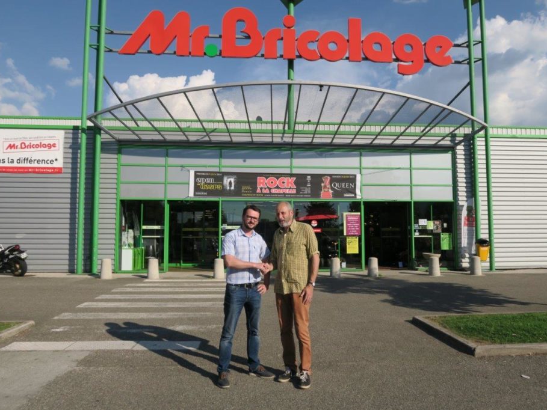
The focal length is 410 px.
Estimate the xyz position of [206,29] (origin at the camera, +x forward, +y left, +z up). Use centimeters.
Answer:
(1522, 247, 646)

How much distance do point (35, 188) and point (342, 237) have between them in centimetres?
1174

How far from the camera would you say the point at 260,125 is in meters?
16.1

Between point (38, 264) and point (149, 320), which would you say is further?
point (38, 264)

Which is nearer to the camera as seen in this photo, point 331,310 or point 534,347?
point 534,347

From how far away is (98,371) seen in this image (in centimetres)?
468

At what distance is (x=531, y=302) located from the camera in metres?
8.87

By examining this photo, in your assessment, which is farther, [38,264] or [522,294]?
[38,264]

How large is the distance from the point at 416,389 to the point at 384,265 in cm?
1419

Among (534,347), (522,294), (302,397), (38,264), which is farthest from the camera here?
(38,264)

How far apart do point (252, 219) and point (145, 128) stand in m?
12.4

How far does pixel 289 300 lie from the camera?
4431 millimetres

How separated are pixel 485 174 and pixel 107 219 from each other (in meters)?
14.9

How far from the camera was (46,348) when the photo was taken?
5647 millimetres

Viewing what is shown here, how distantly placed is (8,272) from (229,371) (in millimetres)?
13258

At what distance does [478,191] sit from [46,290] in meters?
15.4

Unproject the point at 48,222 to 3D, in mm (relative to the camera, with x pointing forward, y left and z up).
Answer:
(15477, 8317, -656)

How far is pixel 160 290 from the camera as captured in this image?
36.7 ft

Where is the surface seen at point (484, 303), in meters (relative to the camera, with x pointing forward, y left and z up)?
(8.78, -4.54, -2.12)

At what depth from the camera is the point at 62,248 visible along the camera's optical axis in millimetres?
15376

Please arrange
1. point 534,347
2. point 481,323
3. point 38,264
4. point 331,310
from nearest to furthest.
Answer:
point 534,347, point 481,323, point 331,310, point 38,264

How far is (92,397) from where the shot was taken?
13.0 feet

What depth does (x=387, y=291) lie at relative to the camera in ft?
35.3
